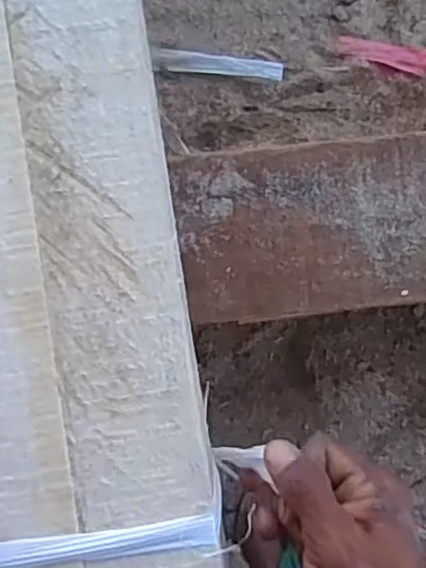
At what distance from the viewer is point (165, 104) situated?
1.783 feet

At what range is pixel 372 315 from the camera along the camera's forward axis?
548mm

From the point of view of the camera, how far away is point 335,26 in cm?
52.8

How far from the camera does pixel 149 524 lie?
1.042 feet

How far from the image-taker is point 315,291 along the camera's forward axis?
479 millimetres

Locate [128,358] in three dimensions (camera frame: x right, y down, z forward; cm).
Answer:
(-4.0, 3.4, 31.6)

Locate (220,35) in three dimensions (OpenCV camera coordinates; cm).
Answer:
(0.6, -21.0, 53.7)

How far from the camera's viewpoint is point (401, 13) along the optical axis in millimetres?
520

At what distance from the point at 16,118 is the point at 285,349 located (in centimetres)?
33.1

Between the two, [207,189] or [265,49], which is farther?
[265,49]

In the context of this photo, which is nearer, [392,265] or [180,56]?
[392,265]

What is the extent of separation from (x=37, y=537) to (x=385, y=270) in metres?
0.29

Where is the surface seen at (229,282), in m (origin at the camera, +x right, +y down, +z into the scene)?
(0.012, -0.002, 0.478)

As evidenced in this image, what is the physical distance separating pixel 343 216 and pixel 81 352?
9.31 inches

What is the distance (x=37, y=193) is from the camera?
1.023 ft

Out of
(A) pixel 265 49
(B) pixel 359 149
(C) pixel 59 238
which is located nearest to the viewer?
(C) pixel 59 238

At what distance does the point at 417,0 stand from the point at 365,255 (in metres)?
0.23

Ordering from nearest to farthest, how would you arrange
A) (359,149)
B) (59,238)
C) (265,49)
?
(59,238) < (359,149) < (265,49)

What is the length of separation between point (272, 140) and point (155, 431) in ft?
0.99

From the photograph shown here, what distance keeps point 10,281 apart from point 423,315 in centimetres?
35.2

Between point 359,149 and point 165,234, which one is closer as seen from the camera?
point 165,234

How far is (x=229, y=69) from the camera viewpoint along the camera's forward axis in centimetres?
53.6

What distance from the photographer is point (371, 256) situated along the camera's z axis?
47.5 cm
